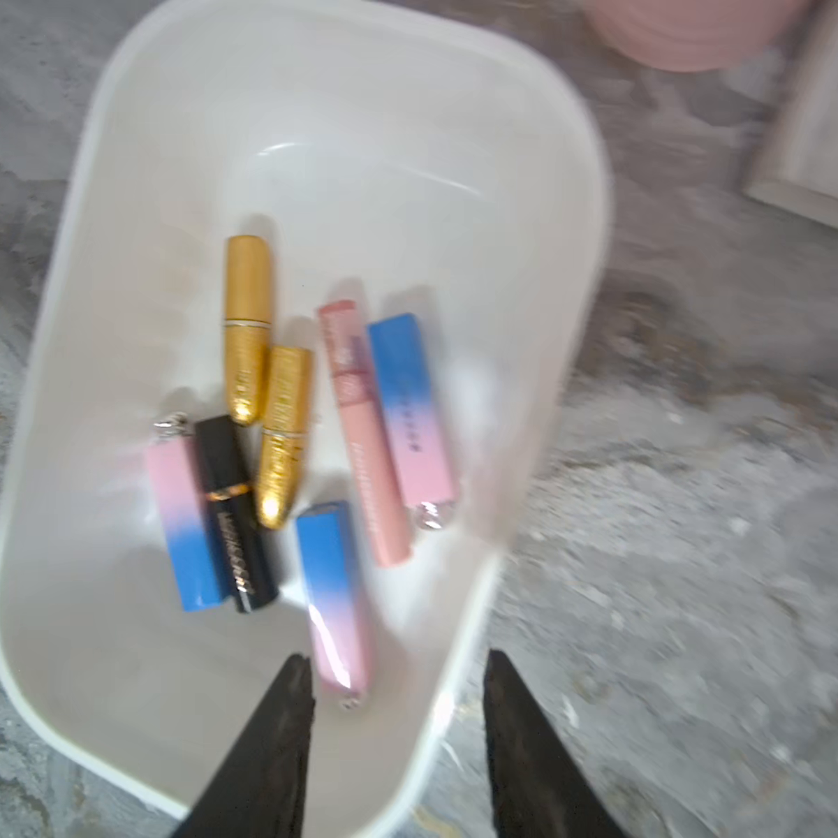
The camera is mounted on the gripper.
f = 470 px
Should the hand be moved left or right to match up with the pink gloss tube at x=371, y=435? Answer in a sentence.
To reach the pink gloss tube at x=371, y=435, the hand has to go left.

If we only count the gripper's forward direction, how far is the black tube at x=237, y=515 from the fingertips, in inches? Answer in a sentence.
Moving straight along its axis, the tool tip reaches the level of the black tube at x=237, y=515 after 4 inches.

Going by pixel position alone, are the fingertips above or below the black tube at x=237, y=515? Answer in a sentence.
The fingertips appear below the black tube at x=237, y=515 in the frame.

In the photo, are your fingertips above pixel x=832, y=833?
Yes.

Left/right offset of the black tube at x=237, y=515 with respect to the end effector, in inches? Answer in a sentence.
I need to move sideways to line up with the black tube at x=237, y=515, and the move is 3 inches to the left.

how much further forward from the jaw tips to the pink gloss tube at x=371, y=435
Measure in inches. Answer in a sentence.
The fingertips would come level with the pink gloss tube at x=371, y=435 after a forward move of 4 inches.

